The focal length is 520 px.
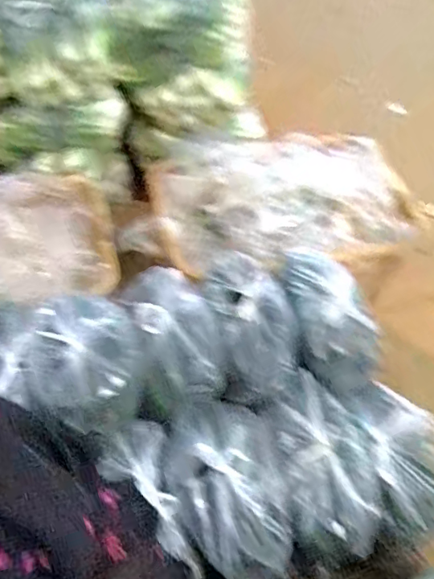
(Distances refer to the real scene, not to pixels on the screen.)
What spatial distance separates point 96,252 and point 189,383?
46.2 cm

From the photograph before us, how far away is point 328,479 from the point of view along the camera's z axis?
0.935m

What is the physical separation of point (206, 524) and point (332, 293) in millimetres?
544

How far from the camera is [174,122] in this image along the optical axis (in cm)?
171.1

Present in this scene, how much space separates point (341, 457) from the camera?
969mm

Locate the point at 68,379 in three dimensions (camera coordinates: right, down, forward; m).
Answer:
(-0.276, 0.168, 0.930)

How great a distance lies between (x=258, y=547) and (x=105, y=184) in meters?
1.395

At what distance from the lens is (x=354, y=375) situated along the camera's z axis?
111.9 cm

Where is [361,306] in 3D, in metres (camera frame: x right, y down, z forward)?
(0.303, 0.039, 1.126)

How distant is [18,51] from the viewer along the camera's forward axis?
1.438m

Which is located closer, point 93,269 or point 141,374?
point 141,374

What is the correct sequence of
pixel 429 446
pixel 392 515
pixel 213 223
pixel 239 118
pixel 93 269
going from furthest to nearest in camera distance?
1. pixel 239 118
2. pixel 213 223
3. pixel 93 269
4. pixel 429 446
5. pixel 392 515

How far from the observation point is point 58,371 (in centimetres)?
92.7

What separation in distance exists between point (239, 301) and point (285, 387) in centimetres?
20.8

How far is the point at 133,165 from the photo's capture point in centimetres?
183.5

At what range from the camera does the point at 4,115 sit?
1.512m

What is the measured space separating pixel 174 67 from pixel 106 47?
24.0 cm

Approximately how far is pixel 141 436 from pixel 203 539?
0.727 ft

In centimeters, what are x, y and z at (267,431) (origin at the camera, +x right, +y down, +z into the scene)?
(9.6, 27.3, 97.9)

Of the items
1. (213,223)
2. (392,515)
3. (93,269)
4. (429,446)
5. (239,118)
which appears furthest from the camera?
(239,118)

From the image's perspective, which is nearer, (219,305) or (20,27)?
(219,305)

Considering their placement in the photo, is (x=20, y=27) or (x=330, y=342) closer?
(x=330, y=342)

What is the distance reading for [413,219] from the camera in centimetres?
137.1
